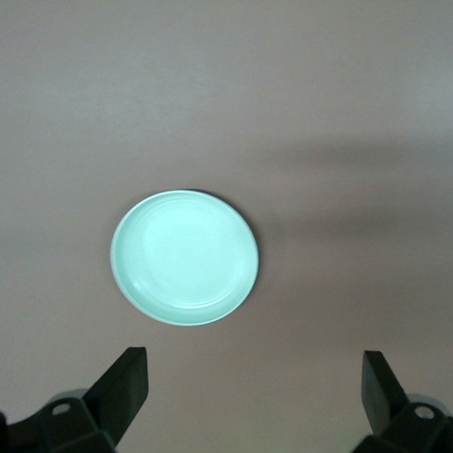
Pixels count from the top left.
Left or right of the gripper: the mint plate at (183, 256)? left
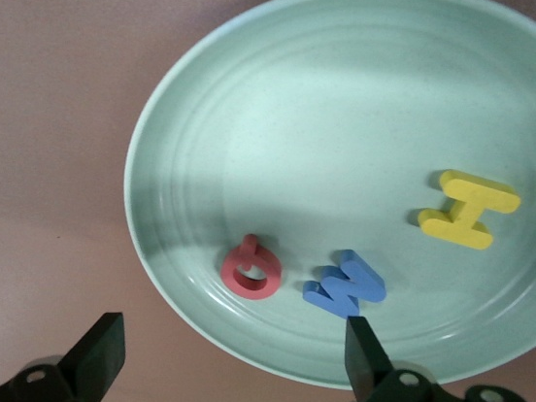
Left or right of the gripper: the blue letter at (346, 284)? right
